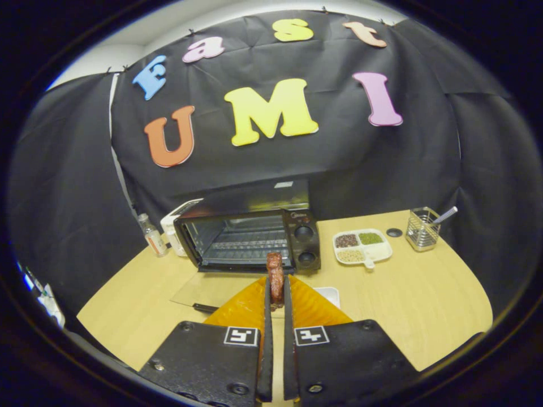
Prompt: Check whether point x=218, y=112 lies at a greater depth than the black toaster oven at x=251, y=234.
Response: Yep.

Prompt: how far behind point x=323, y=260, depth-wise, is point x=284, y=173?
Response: 10.8 inches.

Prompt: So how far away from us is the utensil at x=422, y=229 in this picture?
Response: 13.2 inches.

